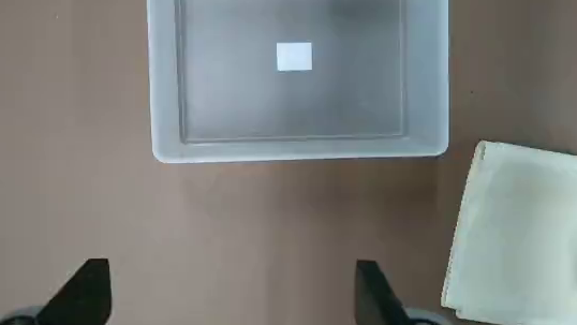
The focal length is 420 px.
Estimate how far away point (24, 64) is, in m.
0.546
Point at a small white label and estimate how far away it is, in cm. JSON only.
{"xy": [295, 58], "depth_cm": 54.9}
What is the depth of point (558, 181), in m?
0.548
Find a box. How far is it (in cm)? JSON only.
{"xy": [161, 50], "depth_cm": 47.1}
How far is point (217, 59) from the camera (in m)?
0.549
